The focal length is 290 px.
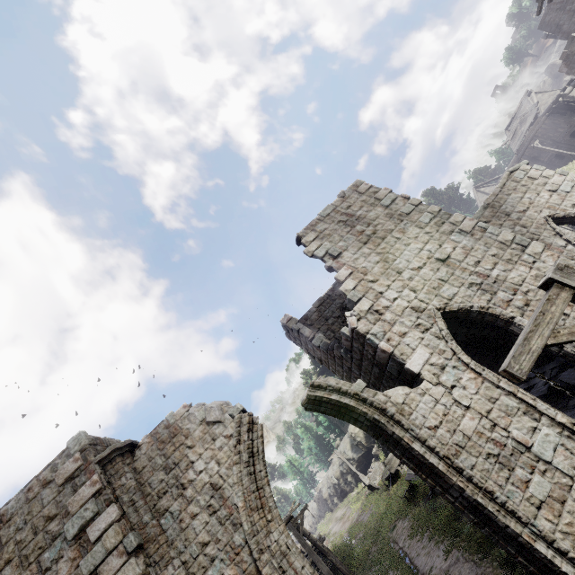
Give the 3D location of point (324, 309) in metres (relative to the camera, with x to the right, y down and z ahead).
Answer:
(2.01, 1.19, 15.48)

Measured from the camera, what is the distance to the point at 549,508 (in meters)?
5.69

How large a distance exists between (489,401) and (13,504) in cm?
1178

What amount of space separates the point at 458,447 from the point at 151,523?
23.4 ft

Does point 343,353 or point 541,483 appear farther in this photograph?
point 343,353

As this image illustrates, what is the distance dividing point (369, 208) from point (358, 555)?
20217mm

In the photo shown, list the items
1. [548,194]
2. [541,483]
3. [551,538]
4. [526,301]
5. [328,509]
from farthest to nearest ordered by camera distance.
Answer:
[328,509]
[548,194]
[526,301]
[541,483]
[551,538]

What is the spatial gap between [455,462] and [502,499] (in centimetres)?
94

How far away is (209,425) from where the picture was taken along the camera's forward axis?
7664 mm

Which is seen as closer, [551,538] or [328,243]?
[551,538]

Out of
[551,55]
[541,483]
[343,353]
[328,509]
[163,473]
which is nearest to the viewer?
[541,483]

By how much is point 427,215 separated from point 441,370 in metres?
5.87

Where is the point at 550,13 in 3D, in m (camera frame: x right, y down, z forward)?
(25.24, -26.36, 27.61)

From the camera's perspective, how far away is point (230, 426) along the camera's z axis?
7562mm

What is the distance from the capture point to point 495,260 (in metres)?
9.07

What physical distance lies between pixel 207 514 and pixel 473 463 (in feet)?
19.8

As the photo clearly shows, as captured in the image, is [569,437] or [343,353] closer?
[569,437]

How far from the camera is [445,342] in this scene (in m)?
7.85

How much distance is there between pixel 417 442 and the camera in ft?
21.6

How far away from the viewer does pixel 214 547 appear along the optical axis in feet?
20.3

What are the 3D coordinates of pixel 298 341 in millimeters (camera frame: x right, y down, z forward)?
(555, 2688, 14219)

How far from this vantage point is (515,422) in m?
6.55

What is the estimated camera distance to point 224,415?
774 cm
